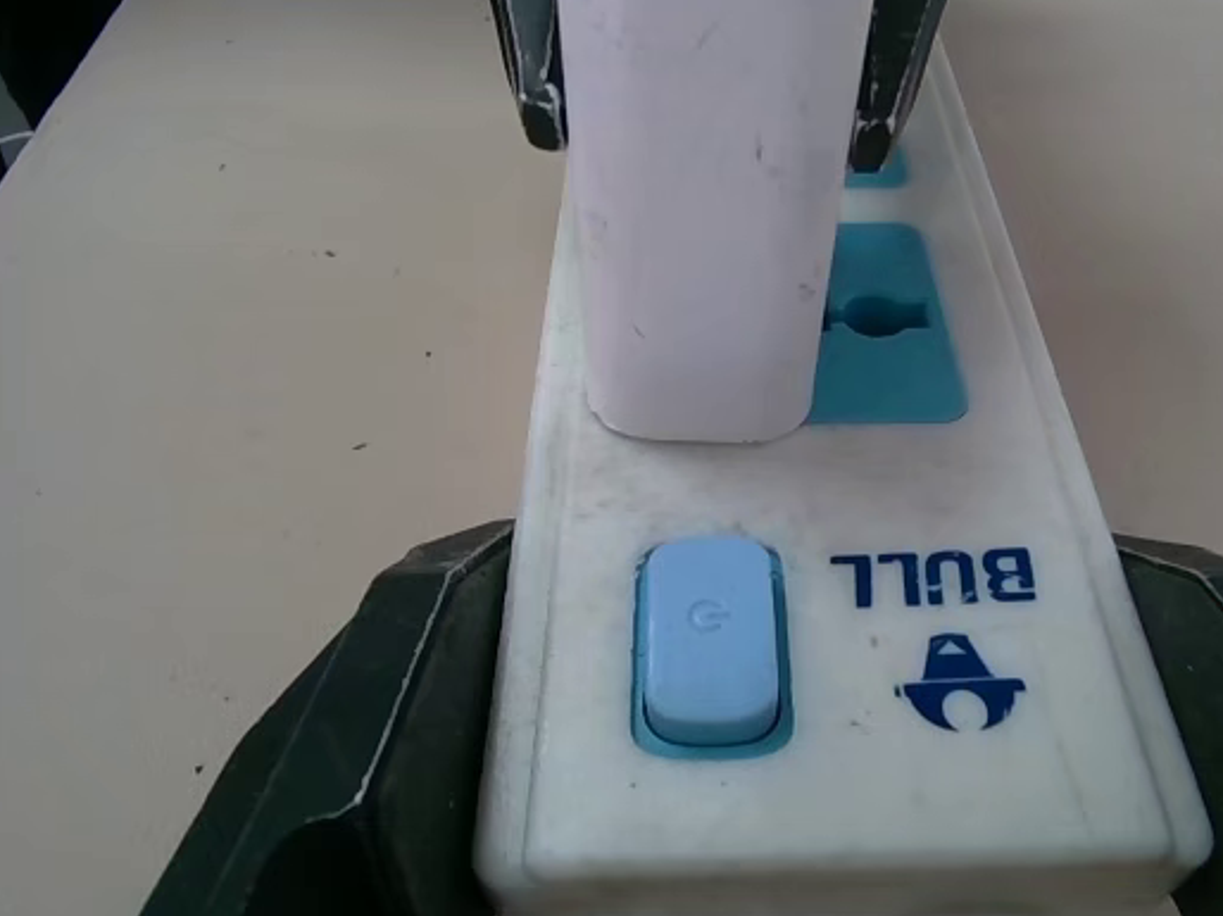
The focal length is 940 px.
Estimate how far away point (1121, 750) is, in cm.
7.4
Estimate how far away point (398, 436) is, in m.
0.130
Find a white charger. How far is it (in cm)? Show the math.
Location: (695, 184)
Endpoints: (569, 170), (845, 170)
Size in pixels = 845 - 569 = 276 px
Real size ~ 2.3 cm
Distance = focal length * real size / size in pixels = 940 * 2.3 / 276 = 7.8 cm
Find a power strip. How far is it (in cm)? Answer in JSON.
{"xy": [979, 638], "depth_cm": 8.1}
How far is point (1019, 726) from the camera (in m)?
0.075
